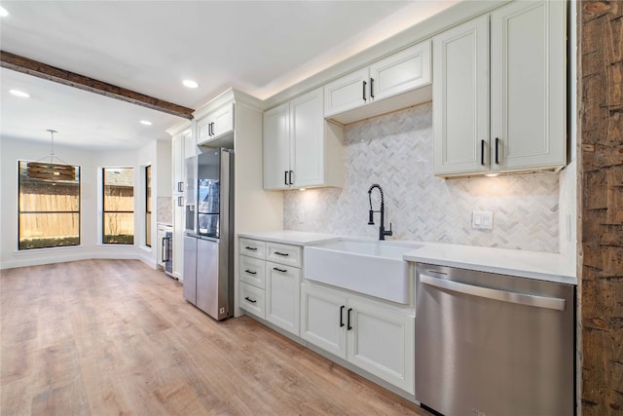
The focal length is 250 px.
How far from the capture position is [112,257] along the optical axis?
593 centimetres

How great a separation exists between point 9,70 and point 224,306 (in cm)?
326

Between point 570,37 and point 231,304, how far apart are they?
337cm

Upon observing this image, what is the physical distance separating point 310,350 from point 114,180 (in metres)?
6.55

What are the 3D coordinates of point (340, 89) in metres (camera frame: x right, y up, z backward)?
(0.26, 1.08, -2.27)

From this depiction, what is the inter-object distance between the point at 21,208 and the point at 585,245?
27.3 feet

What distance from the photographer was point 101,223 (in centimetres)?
606

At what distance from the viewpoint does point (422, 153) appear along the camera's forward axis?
82.9 inches

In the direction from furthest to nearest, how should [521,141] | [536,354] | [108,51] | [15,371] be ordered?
[108,51] > [15,371] > [521,141] > [536,354]

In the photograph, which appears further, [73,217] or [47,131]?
[73,217]

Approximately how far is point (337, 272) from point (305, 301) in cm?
49

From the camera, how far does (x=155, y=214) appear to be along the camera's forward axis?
5035 mm

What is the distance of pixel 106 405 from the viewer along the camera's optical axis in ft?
5.18

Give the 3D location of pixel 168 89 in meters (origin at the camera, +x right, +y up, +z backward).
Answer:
(-1.70, 1.42, -2.97)

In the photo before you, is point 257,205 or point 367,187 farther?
point 257,205

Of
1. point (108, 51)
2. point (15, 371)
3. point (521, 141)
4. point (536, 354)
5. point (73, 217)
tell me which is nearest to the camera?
point (536, 354)

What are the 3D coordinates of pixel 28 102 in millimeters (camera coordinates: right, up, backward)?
(-3786, 1407, -3332)

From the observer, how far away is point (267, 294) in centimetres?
252

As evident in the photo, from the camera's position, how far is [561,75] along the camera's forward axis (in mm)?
1312

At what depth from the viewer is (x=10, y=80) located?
2744 mm

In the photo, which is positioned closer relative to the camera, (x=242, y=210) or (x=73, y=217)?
(x=242, y=210)

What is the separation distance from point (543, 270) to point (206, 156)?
304 centimetres

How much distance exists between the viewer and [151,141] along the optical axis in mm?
5254
